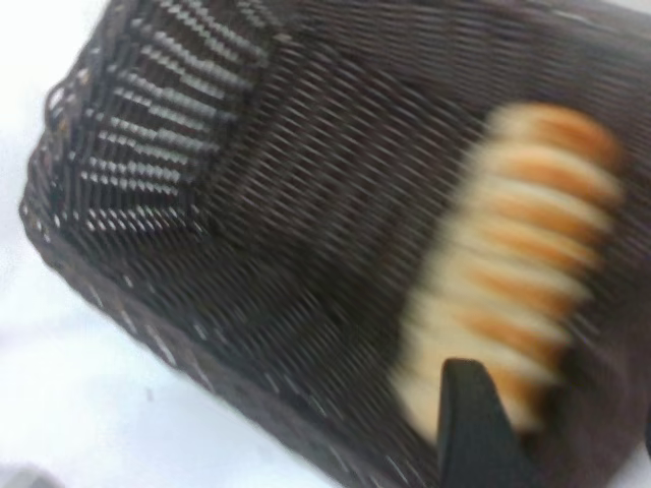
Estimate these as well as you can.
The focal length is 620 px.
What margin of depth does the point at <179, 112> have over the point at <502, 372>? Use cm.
9.3

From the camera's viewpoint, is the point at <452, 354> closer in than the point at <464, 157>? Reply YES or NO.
YES

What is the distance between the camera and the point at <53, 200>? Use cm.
30.9

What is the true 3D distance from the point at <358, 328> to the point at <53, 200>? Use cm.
16.9

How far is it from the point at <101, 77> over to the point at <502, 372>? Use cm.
23.5

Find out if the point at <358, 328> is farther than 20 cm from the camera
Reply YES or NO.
YES

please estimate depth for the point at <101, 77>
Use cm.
30.9

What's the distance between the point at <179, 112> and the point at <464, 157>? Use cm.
16.1

